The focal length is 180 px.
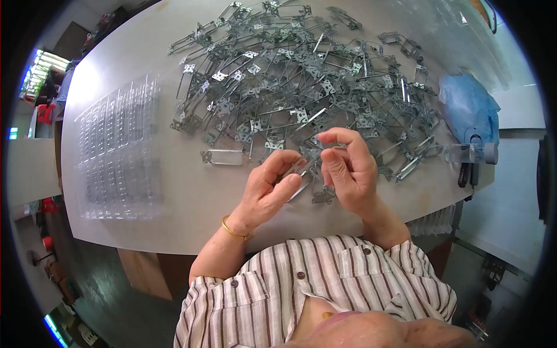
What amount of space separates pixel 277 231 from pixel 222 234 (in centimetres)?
12.1

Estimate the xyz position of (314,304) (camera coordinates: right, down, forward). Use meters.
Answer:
(0.048, 0.173, 0.197)

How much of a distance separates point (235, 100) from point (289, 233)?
30.5 centimetres

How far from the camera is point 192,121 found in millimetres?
331

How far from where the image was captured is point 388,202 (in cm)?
38.2

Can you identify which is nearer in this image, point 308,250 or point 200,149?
point 308,250

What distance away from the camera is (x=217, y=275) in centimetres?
31.2

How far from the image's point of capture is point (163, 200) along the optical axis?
13.84 inches

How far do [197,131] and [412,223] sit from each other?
2.883ft

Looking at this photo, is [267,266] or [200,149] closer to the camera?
[267,266]

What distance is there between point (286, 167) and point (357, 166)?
112 millimetres

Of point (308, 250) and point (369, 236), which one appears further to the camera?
point (369, 236)

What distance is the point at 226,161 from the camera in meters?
0.351

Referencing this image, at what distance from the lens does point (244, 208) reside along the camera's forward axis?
0.893 feet

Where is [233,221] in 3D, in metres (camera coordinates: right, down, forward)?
(-0.079, 0.072, 0.292)

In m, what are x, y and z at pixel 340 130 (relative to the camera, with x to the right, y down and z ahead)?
(0.076, -0.060, 0.207)

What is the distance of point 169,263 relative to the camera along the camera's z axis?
2.190 feet

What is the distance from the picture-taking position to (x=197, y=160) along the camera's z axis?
0.354 meters

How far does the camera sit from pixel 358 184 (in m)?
0.219

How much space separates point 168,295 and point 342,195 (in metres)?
1.053

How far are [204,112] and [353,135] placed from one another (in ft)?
0.973
